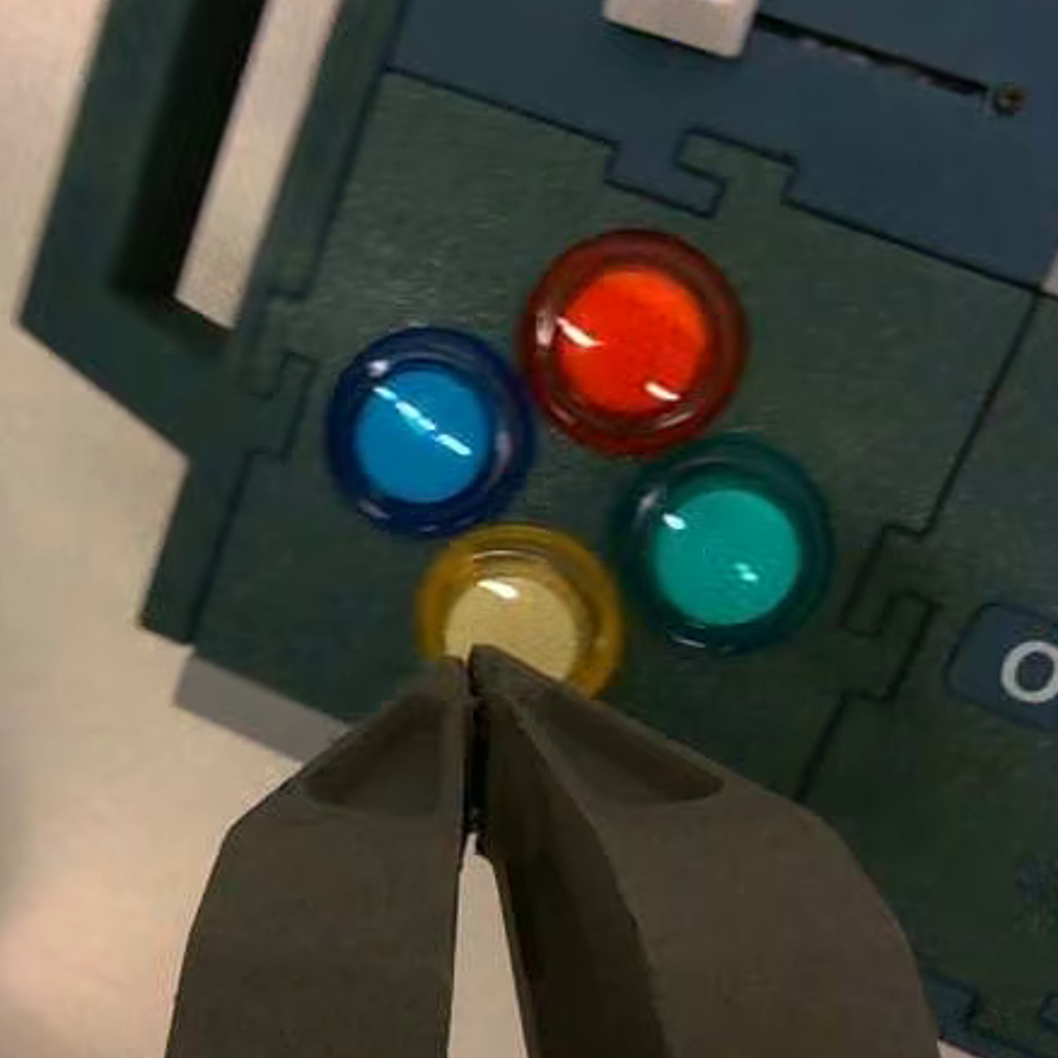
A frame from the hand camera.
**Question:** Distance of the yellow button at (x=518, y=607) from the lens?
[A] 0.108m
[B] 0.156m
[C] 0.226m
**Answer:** B

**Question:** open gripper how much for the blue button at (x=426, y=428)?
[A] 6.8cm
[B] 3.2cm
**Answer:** B

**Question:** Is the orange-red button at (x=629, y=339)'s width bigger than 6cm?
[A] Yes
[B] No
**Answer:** B

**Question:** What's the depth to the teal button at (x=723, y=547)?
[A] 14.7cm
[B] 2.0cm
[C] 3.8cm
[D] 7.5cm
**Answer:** A

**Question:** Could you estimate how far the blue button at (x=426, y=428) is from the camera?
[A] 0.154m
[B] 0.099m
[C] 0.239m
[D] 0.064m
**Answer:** A

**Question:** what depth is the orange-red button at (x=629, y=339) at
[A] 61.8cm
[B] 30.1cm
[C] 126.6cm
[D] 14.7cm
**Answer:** D

